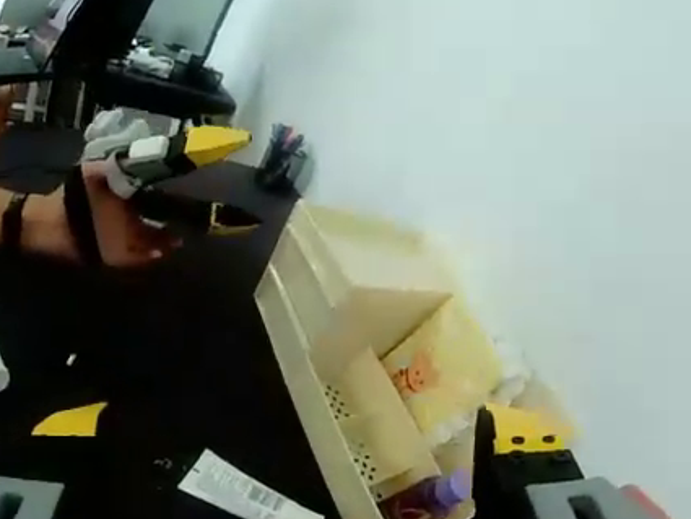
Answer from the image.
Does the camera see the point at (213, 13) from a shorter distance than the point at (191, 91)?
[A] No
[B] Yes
[A] No

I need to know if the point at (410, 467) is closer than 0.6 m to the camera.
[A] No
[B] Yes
[B] Yes

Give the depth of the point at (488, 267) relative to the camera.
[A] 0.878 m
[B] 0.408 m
[B] 0.408 m

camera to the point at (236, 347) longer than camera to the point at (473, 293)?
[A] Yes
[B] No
[B] No

